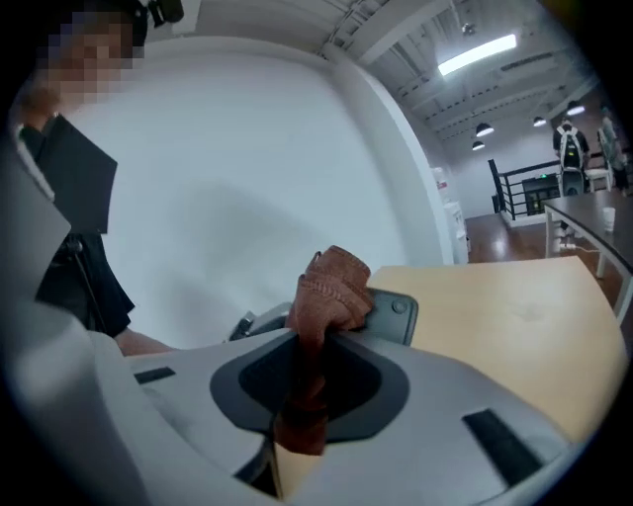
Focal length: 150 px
(1) Locate the cloth and estimate the distance from the camera (centimetres).
Solution: (331, 287), 10 cm
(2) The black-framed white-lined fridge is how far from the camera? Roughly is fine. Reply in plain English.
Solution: I'd need a view that shows the black-framed white-lined fridge, and this one doesn't.
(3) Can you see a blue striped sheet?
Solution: nope
